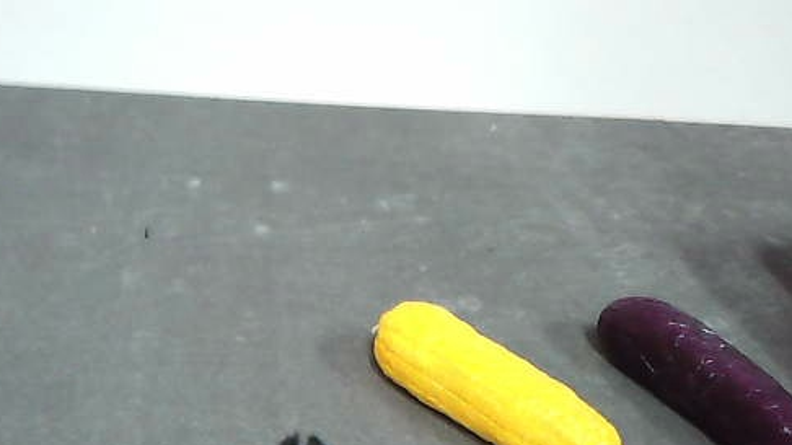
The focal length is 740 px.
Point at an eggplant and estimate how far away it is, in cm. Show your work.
Pixel: (664, 348)
Edges: (697, 426), (749, 361)
Apparent size = sqrt((749 - 697)**2 + (426 - 361)**2) = 83 px
Real size ~ 4.0 cm
Depth = focal length * real size / apparent size = 740 * 4.0 / 83 = 35.7 cm
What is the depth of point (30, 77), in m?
0.687
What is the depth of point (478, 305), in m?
0.452
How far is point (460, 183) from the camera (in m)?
0.599
